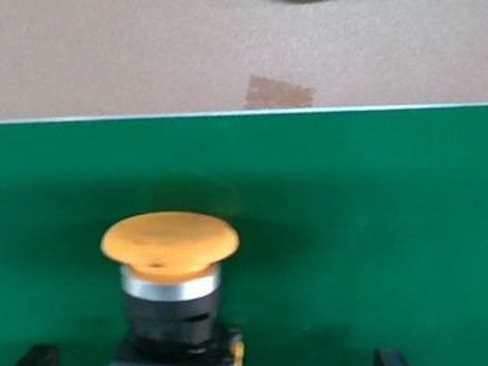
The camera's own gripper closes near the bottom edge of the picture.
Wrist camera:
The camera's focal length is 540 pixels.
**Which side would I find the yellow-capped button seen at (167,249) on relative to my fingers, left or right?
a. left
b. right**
a

